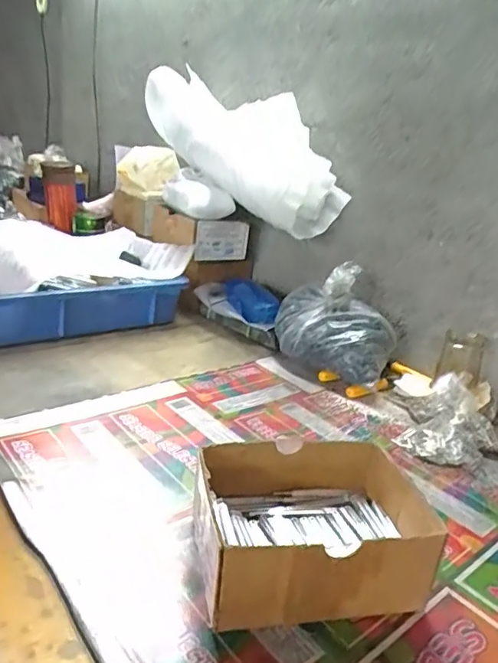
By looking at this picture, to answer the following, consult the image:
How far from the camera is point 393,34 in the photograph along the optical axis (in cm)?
73.1

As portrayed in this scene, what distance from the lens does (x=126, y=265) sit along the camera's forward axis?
3.055ft

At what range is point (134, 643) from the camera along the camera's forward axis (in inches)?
12.80

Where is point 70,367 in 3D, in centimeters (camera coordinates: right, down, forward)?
(-23.2, 4.6, 68.3)

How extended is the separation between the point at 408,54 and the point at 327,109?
154 mm

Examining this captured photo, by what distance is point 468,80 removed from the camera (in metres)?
0.638

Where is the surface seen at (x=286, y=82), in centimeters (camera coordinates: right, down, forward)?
(6.3, -41.3, 87.3)

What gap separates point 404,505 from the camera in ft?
1.317

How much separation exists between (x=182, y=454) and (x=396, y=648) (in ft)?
0.853

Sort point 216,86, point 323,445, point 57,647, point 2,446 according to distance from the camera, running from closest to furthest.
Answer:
point 57,647 < point 323,445 < point 2,446 < point 216,86

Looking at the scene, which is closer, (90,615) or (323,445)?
(90,615)

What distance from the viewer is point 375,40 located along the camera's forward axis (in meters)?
0.758

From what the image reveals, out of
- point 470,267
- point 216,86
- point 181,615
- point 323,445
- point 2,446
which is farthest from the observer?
point 216,86

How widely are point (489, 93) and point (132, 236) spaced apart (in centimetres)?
62.7

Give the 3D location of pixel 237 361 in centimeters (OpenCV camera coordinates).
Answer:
(-1.7, 4.4, 77.1)

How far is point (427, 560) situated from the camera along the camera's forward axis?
362mm

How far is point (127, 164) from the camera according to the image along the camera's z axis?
1.045 meters

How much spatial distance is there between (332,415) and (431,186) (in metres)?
0.340

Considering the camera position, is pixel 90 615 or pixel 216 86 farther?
pixel 216 86

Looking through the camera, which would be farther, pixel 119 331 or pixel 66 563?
pixel 119 331

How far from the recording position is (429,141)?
0.698 metres

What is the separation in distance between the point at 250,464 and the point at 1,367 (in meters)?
0.383

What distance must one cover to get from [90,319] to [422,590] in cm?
58.1
